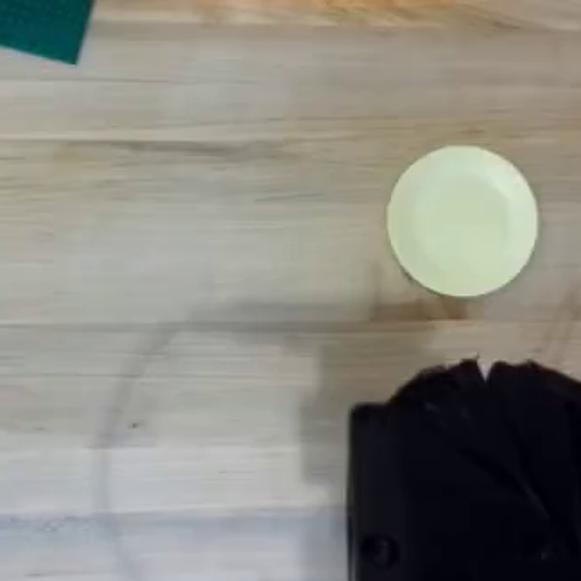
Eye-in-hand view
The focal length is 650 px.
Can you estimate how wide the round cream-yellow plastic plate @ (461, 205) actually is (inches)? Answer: I'd estimate 4.5 in.
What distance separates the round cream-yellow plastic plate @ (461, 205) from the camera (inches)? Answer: Roughly 19.6 in.
